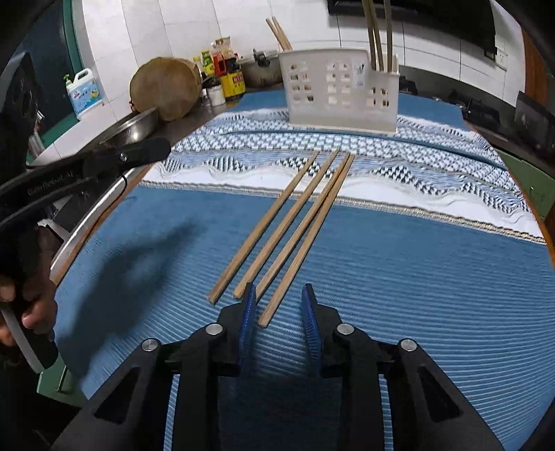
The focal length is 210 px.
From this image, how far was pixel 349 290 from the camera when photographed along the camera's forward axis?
147mm

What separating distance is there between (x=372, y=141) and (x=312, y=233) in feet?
0.692

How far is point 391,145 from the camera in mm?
267

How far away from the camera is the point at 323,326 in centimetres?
8.6

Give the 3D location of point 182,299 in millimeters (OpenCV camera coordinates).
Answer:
(-80, 54, 164)

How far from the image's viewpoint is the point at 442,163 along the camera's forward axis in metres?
0.228

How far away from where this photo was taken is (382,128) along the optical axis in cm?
28.7

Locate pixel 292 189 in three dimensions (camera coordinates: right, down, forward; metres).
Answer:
(0.018, -0.051, 0.231)

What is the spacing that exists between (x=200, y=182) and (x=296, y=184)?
5.40 inches

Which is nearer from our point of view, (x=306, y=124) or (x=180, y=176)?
(x=180, y=176)

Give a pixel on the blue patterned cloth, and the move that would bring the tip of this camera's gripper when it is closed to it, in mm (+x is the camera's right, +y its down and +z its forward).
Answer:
(433, 277), offset (125, -3, 7)

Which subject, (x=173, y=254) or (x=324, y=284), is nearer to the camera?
(x=324, y=284)

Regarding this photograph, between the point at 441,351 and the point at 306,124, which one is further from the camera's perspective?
the point at 306,124

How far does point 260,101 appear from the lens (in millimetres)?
527

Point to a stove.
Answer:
[486, 107]

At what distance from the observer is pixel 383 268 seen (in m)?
0.152

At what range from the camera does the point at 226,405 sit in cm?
10.4

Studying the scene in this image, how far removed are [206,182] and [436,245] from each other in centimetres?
28.2

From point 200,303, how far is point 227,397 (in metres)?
0.078
